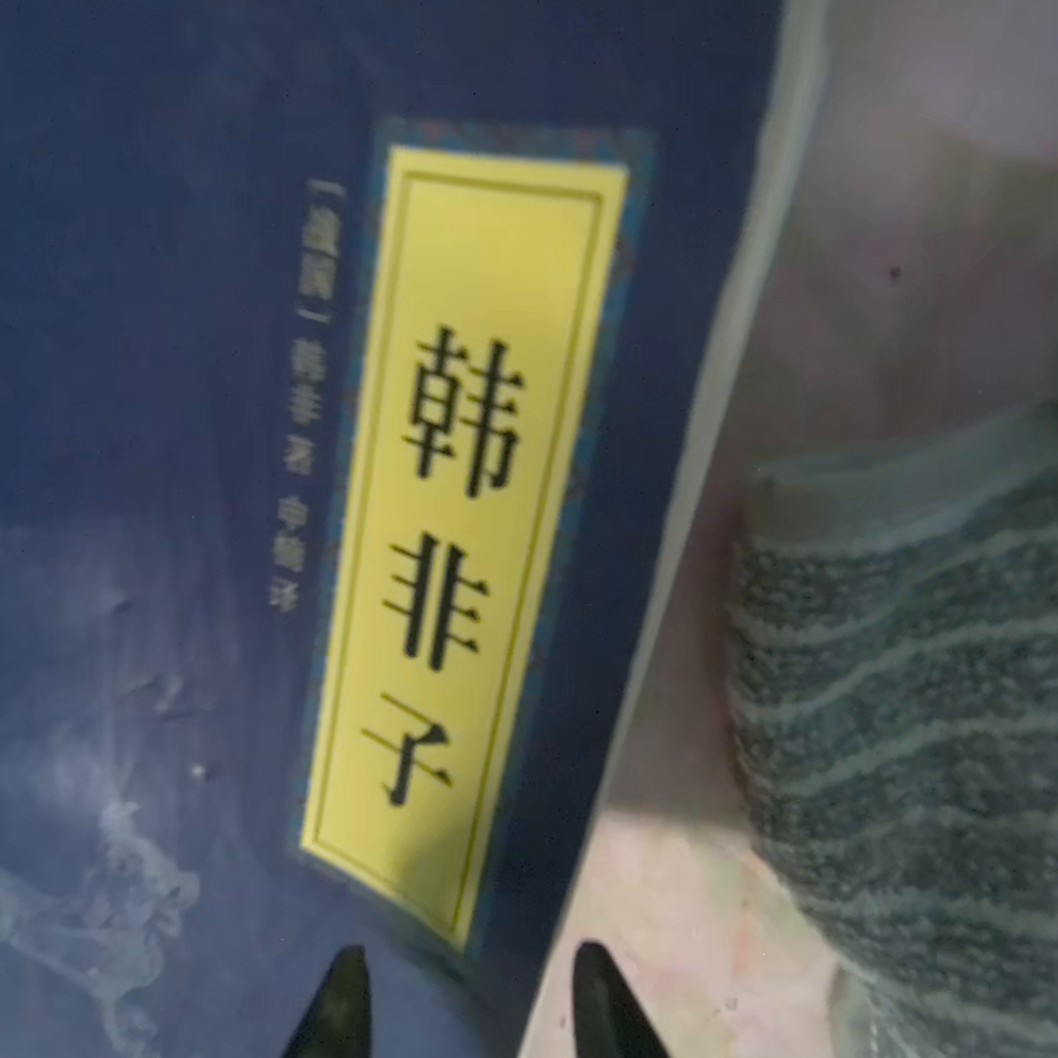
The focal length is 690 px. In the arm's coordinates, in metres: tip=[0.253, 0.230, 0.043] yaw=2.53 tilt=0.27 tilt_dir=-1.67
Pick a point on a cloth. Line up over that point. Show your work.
Cloth: pixel (1005, 741)
Spot straight below the gripper: (490, 877)
Gap right in the picture: about 0.070 m
Gap up in the picture: about 0.029 m
Picture right, in the arm's axes = (cos(yaw), sin(yaw)) = (cos(2.53), sin(2.53)) = (-0.819, 0.574)
Picture up, in the arm's axes = (-sin(yaw), cos(yaw)) = (-0.574, -0.819)
Move = gap right * picture right + gap up * picture up = 0.070 * (-0.819, 0.574) + 0.029 * (-0.574, -0.819) = (-0.074, 0.016) m
Target = tip + move = (0.253, 0.230) + (-0.074, 0.016) = (0.179, 0.246) m
Distance to move = sqrt((-0.074)^2 + 0.016^2) = 0.076 m
Already lined up (within 0.02 m)? 0.076 >= 0.02, so no
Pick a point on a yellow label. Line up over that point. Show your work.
Yellow label: pixel (475, 530)
Spot straight below the gripper: (490, 877)
Gap right in the picture: about -0.003 m
Gap up in the picture: about 0.053 m
Picture right, in the arm's axes = (cos(yaw), sin(yaw)) = (cos(2.53), sin(2.53)) = (-0.819, 0.574)
Picture up, in the arm's axes = (-sin(yaw), cos(yaw)) = (-0.574, -0.819)
Move = gap right * picture right + gap up * picture up = -0.003 * (-0.819, 0.574) + 0.053 * (-0.574, -0.819) = (-0.028, -0.045) m
Target = tip + move = (0.253, 0.230) + (-0.028, -0.045) = (0.225, 0.185) m
Distance to move = sqrt((-0.028)^2 + (-0.045)^2) = 0.053 m
Already lined up (within 0.02 m)? 0.053 >= 0.02, so no
